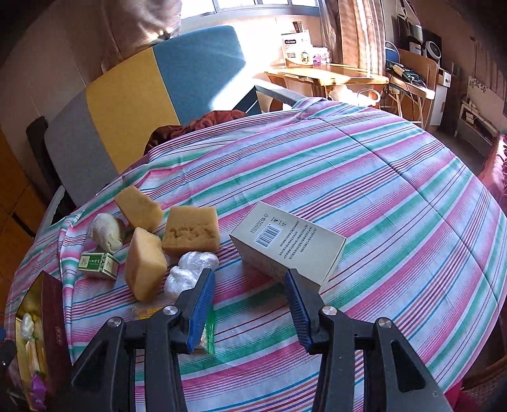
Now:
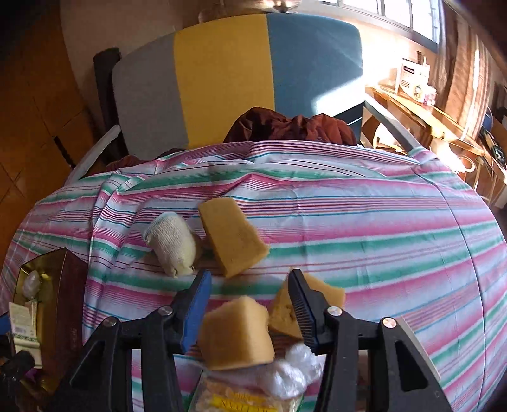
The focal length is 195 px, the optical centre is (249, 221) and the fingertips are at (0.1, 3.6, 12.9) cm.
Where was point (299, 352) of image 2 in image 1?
[186, 257]
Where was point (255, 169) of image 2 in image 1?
[151, 166]
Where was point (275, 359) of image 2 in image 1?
[169, 268]
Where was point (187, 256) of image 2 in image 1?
[114, 231]
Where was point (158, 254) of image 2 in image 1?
[98, 241]
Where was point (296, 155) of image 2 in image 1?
[182, 147]
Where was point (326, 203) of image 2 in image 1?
[206, 167]
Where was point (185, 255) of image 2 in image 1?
[112, 231]
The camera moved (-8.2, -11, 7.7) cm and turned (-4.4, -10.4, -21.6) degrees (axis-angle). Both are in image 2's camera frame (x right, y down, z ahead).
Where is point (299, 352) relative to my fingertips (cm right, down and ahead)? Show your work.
Match in image 1: (186, 257)
Lens distortion: too large to triangulate
Estimated depth ≈ 13.6 cm
Right of the camera ≈ 4.3 cm
Down from the camera ≈ 11.3 cm
Offset = (right, down, depth) - fingertips = (4.3, 11.3, 13.6) - (0.1, 3.6, 12.9) = (4.2, 7.7, 0.7) cm
Between the fingers? no
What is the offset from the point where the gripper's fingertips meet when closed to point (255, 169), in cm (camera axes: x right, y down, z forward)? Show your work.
Match in image 1: (151, 166)
Lens distortion: too large to triangulate
Estimated depth ≈ 27.5 cm
Right of the camera ≈ 0.9 cm
Down from the camera ≈ -7.5 cm
Offset = (right, down, depth) - fingertips = (0.9, -7.5, 27.5) - (0.1, 3.6, 12.9) = (0.8, -11.1, 14.6) cm
Between the fingers? no
